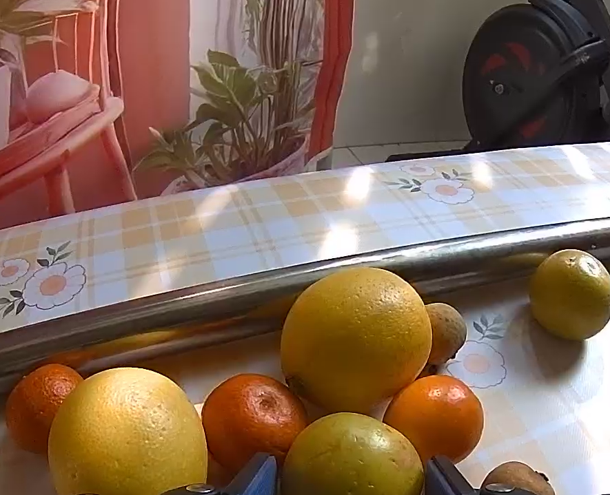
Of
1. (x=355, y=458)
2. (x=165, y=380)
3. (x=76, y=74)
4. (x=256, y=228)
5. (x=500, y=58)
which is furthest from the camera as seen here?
(x=500, y=58)

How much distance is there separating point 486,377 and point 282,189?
19.2 centimetres

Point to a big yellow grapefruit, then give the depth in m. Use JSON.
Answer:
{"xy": [127, 436], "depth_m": 0.138}

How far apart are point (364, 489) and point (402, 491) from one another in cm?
1.3

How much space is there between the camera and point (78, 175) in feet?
1.871

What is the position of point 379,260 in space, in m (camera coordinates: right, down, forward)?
(0.035, 0.006, 0.243)

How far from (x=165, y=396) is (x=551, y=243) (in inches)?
8.79

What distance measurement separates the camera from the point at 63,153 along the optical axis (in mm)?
540

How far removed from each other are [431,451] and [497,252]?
127 mm

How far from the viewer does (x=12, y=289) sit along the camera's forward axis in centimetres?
26.3

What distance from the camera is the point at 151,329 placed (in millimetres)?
210

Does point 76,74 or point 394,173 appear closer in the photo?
point 394,173

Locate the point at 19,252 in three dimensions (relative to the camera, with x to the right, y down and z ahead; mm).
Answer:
(-181, -4, 293)

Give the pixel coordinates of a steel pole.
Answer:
(289, 284)

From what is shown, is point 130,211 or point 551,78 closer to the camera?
point 130,211

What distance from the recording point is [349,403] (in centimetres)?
18.2

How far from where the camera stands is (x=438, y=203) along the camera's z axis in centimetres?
34.7

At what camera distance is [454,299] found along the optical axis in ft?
0.864

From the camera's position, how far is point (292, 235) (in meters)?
0.308
